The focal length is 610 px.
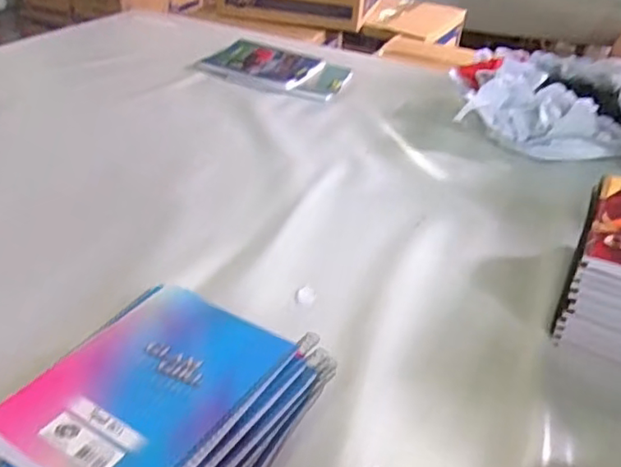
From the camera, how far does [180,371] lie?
0.486 meters

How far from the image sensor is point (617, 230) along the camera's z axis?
628mm

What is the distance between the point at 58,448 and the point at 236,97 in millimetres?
867

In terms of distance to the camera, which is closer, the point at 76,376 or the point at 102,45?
the point at 76,376

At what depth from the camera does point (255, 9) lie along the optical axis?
5.853 ft

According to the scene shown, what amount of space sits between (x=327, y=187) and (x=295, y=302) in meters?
0.269

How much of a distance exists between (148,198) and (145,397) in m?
0.428

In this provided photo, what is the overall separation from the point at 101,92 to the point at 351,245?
70.4 centimetres

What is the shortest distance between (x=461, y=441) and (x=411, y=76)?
1020 mm

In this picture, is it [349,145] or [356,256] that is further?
[349,145]

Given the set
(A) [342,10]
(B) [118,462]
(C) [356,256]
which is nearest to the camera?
(B) [118,462]

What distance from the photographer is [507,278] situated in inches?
29.11

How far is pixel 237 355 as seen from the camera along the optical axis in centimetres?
49.7

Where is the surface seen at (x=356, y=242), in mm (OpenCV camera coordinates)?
(61, 12, 795)

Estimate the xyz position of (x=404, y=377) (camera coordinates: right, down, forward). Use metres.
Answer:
(0.094, 0.144, 0.605)

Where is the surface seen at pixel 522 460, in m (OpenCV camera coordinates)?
(0.183, 0.195, 0.523)

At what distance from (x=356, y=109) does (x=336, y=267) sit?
1.645 feet

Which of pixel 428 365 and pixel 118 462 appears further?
pixel 428 365

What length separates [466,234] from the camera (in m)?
0.819

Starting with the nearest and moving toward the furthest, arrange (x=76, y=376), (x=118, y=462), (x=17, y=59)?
(x=118, y=462) < (x=76, y=376) < (x=17, y=59)

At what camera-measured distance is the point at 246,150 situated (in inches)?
38.97

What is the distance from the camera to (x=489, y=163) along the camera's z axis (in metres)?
1.009

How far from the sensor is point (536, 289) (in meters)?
0.715
